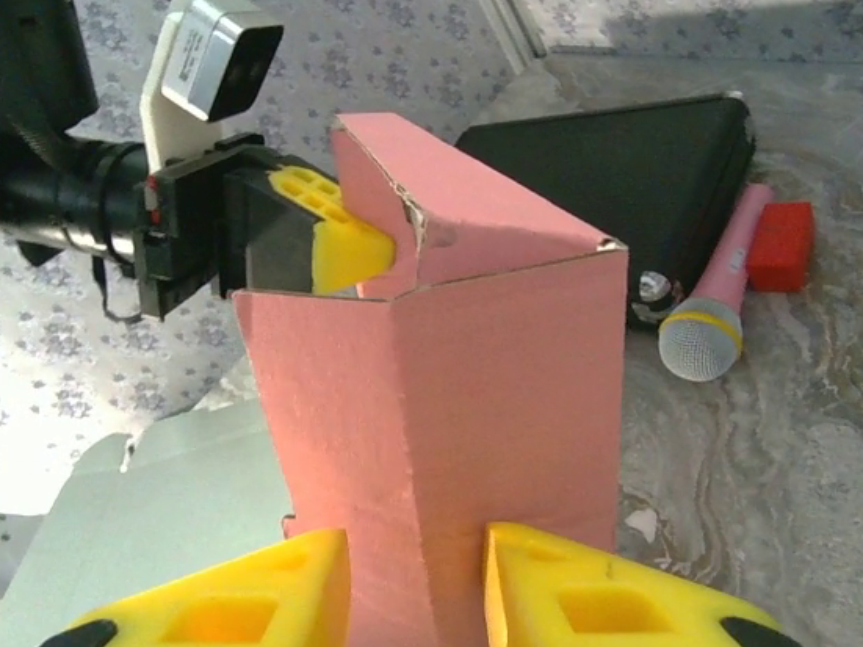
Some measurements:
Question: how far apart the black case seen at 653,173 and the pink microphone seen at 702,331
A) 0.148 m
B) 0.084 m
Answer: A

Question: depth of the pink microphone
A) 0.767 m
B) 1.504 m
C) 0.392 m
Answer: C

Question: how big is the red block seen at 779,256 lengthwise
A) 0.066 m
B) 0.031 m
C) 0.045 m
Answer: A

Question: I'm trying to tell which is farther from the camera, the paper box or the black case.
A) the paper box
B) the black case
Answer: B

